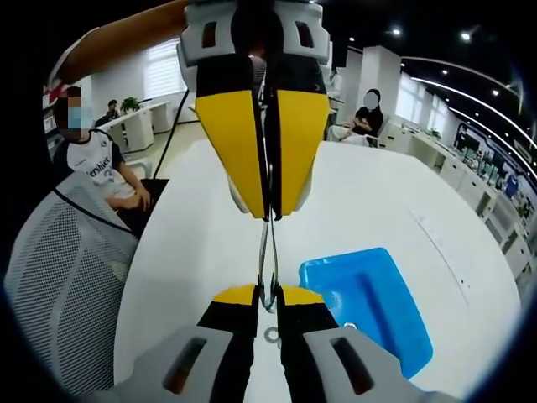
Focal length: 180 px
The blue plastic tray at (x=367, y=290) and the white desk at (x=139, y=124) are 360.7 centimeters apart.
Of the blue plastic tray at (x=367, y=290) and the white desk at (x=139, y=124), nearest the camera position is the blue plastic tray.
